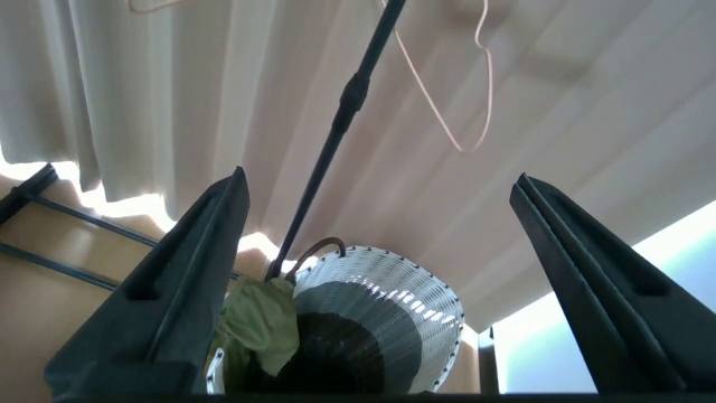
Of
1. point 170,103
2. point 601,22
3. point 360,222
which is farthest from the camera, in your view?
point 360,222

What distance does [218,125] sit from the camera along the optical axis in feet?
2.800

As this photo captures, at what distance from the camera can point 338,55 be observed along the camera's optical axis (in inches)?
27.82

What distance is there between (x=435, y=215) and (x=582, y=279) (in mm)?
879

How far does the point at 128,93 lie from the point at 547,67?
2.893ft

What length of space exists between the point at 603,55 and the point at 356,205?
25.53 inches

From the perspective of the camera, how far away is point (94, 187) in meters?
1.048

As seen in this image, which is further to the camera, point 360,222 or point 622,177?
point 360,222

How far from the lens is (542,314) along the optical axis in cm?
107.4

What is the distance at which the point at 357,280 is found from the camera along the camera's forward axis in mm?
864

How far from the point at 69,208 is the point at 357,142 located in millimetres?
824

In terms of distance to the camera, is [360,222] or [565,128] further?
[360,222]

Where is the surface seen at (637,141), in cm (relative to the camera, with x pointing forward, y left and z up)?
(68.5, -54.2, 12.0)

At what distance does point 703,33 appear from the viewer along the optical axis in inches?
22.09

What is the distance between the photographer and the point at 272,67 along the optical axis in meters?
0.739

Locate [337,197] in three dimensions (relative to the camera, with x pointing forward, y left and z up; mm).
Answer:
(1017, 48, 17)

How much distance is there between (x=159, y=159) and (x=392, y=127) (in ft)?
2.072

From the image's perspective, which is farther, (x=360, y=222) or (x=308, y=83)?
(x=360, y=222)

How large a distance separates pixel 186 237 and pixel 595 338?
6.02 inches

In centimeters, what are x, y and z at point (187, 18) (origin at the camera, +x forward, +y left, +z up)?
(67.2, 31.2, 34.7)

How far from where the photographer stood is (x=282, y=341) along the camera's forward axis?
584 mm

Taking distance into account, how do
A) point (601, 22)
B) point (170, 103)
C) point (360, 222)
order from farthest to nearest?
point (360, 222)
point (170, 103)
point (601, 22)

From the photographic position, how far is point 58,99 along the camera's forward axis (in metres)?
0.836
